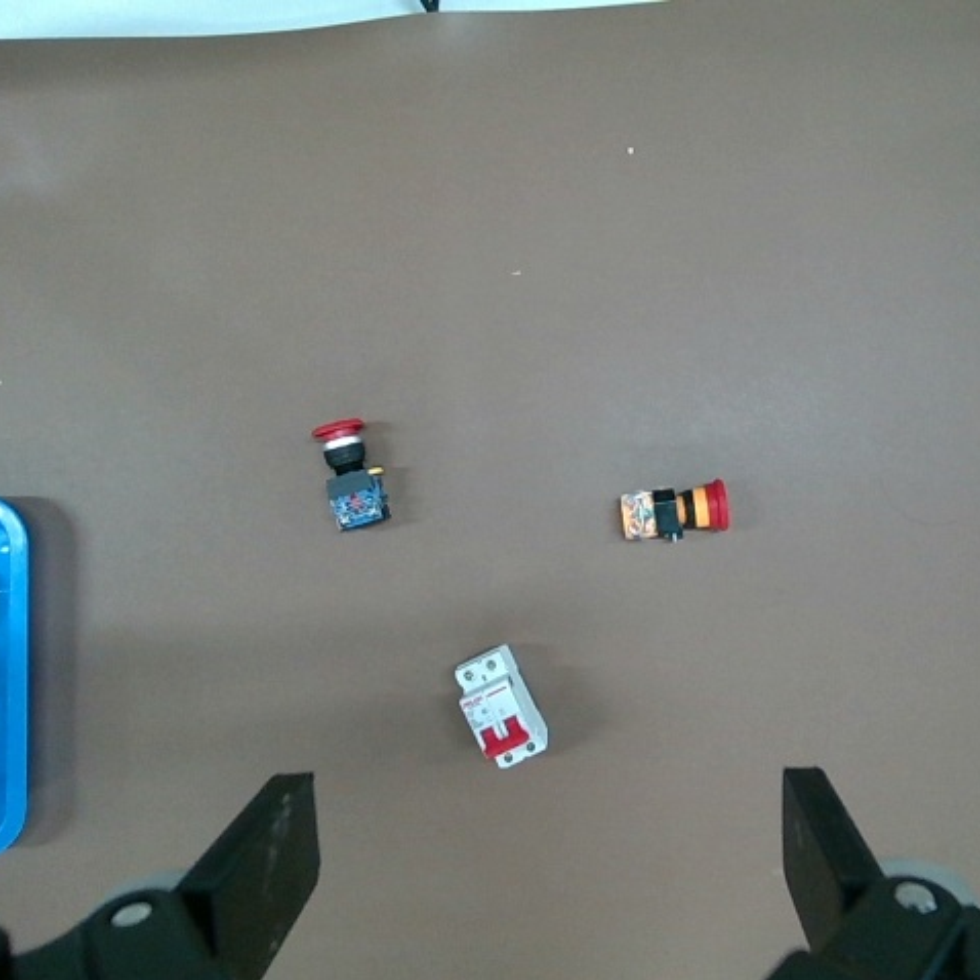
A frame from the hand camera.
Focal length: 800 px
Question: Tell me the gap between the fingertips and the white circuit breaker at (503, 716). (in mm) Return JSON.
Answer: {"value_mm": 385}

